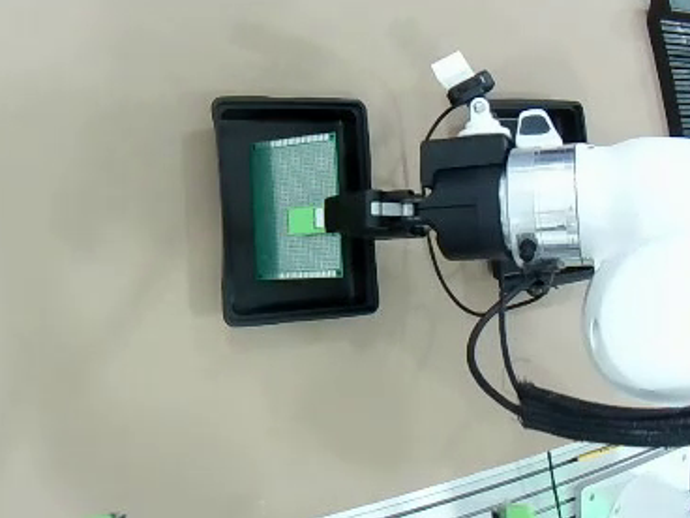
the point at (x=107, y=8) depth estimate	53 cm.
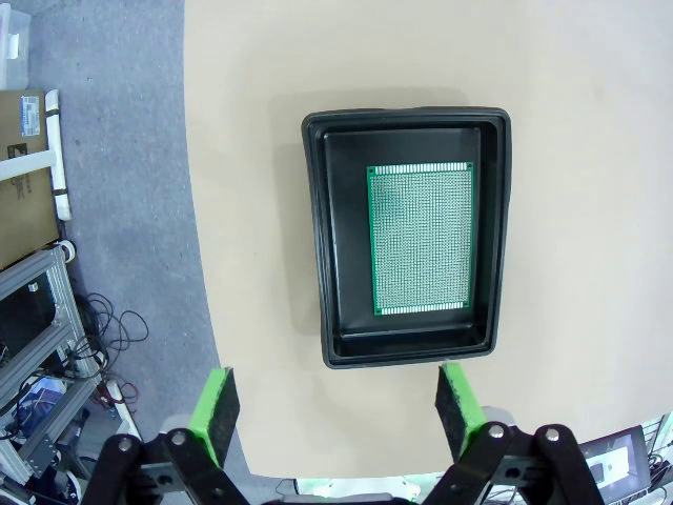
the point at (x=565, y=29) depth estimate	22 cm.
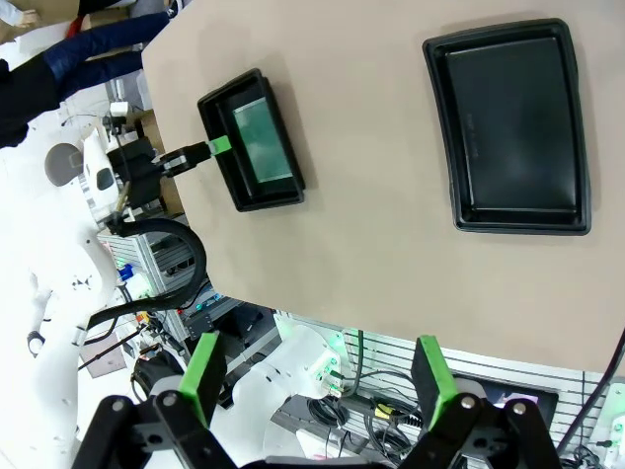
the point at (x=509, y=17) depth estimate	24 cm.
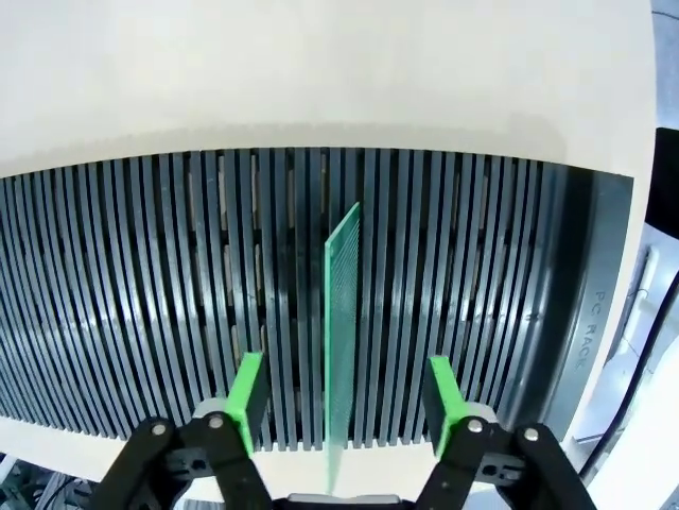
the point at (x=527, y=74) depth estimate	18 cm.
